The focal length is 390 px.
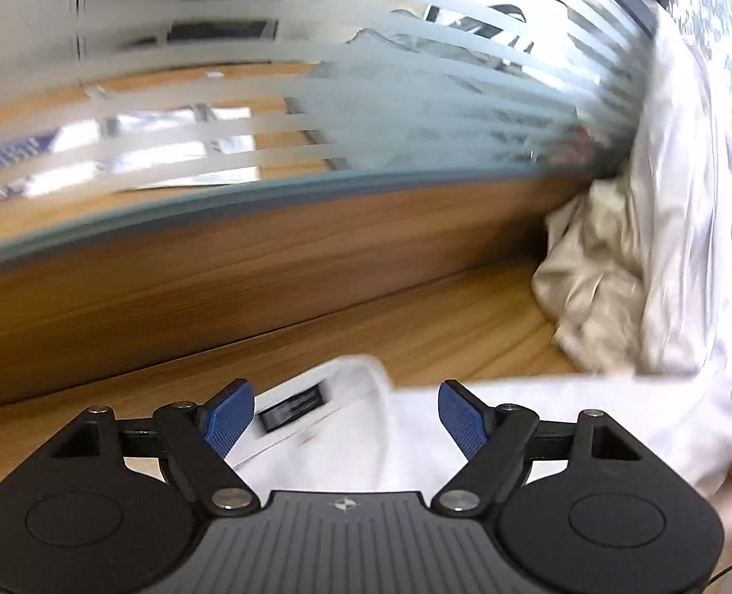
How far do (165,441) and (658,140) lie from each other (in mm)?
456

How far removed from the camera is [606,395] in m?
0.361

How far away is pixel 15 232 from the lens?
0.384ft

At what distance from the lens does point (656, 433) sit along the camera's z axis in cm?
34.5

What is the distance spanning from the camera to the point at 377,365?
312 millimetres

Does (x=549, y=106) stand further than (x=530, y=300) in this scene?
No

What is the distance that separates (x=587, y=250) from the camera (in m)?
0.399

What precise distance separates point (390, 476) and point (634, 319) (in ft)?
1.100

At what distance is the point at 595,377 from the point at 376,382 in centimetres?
25.8

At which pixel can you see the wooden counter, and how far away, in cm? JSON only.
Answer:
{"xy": [409, 324], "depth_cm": 34.8}

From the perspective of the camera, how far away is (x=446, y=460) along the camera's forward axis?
0.278 m

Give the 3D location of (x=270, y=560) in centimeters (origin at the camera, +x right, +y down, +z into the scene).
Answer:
(-1.3, 3.8, 4.6)

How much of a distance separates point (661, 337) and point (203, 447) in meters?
0.455

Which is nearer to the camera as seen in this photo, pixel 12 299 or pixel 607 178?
pixel 12 299

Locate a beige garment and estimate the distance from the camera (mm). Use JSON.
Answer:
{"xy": [586, 282], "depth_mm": 386}

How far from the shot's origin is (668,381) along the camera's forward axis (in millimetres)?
357

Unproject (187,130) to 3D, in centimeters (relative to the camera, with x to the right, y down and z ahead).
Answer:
(-7.2, -6.8, 13.6)

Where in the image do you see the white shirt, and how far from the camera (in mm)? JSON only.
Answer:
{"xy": [409, 438], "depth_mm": 283}

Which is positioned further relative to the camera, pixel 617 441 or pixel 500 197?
pixel 500 197

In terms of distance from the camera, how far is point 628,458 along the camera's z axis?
0.236ft
